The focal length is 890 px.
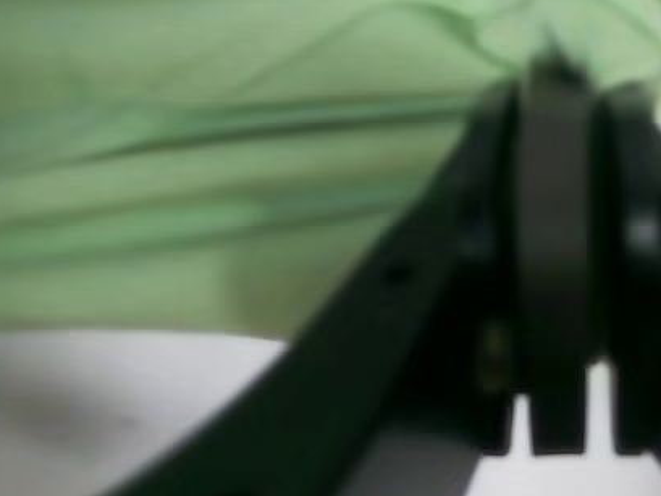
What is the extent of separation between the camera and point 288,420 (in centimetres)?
7.1

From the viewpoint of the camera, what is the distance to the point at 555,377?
0.093 metres

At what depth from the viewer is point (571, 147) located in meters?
0.094

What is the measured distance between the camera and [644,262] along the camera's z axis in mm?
87

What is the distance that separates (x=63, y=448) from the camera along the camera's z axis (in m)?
0.238

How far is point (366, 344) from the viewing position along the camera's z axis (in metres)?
0.078

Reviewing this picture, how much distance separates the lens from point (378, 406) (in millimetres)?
71

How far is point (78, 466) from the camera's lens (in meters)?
0.237
